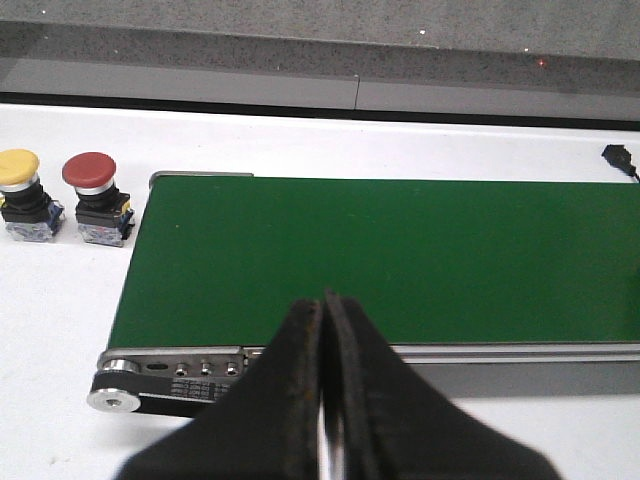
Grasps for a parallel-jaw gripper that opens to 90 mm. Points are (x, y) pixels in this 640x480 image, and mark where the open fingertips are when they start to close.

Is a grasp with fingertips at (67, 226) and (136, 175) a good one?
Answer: Yes

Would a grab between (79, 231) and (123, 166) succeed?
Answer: Yes

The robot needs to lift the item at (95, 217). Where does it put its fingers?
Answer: [[58, 207], [136, 185]]

